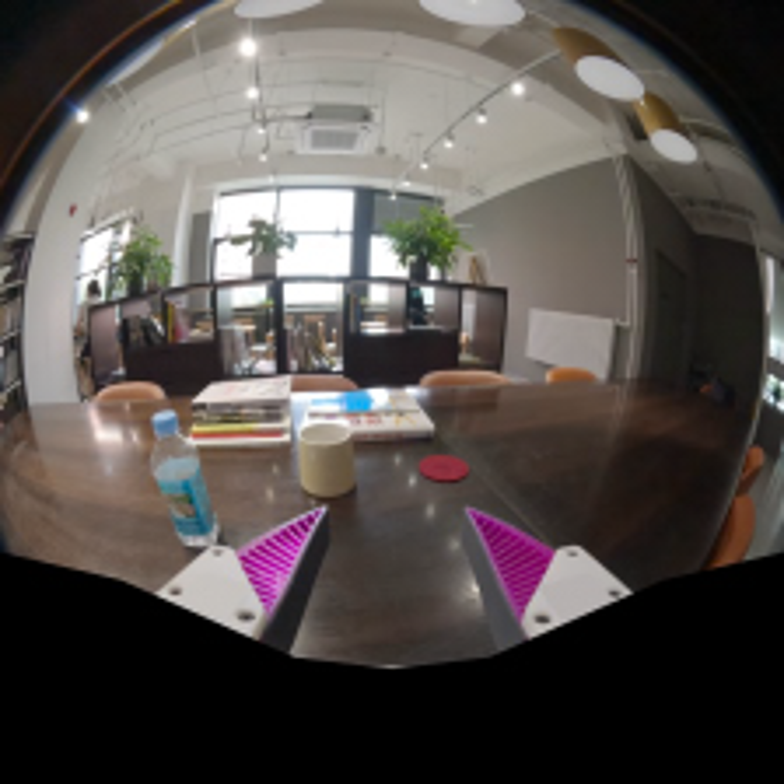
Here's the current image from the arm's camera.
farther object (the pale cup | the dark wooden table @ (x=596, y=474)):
The dark wooden table
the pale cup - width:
8 centimetres
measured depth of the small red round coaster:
53 centimetres
